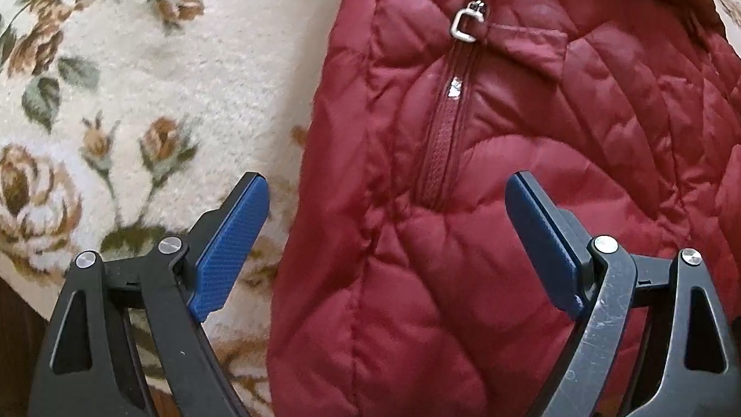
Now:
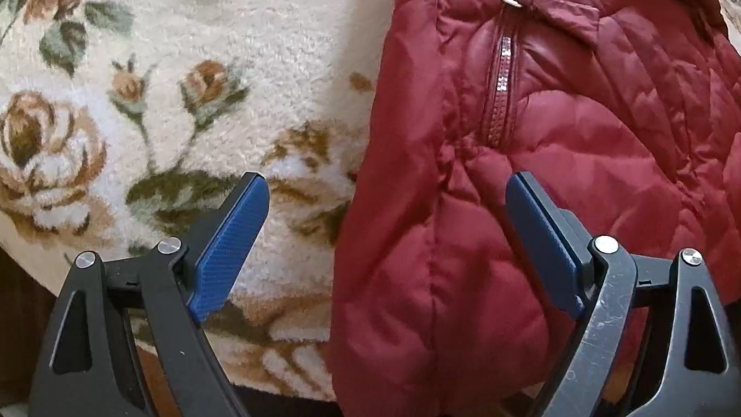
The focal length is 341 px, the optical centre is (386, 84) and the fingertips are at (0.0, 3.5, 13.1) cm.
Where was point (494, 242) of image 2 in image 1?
[420, 308]
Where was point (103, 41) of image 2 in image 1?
[74, 97]
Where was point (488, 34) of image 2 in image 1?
[434, 78]
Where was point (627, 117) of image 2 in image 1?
[597, 155]
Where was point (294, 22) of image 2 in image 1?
[240, 74]
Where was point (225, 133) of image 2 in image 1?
[177, 190]
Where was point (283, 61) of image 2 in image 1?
[229, 116]
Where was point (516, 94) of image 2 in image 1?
[460, 145]
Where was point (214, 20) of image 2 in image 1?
[168, 75]
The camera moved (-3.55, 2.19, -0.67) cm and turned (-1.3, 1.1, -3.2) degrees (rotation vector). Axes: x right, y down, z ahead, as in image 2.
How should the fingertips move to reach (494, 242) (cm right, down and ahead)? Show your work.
Same point in image 1: (420, 308)
Lens distortion: too large to triangulate
Depth ≈ 11.6 cm
Right of the camera ≈ 4.1 cm
Down from the camera ≈ 6.1 cm
From the fingertips = (right, down, depth) − fingertips = (4.1, 6.1, 11.6) − (0.0, 3.5, 13.1) = (4.1, 2.6, -1.5) cm
Would the fingertips close on that exact spot? no
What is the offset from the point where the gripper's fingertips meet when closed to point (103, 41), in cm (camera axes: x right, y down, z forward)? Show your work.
Same point in image 1: (74, 97)
Lens distortion: too large to triangulate
Depth ≈ 16.4 cm
Right of the camera ≈ -18.6 cm
Down from the camera ≈ -2.8 cm
From the fingertips = (right, down, depth) − fingertips = (-18.6, -2.8, 16.4) − (0.0, 3.5, 13.1) = (-18.6, -6.3, 3.3) cm
Would the fingertips close on that exact spot? no
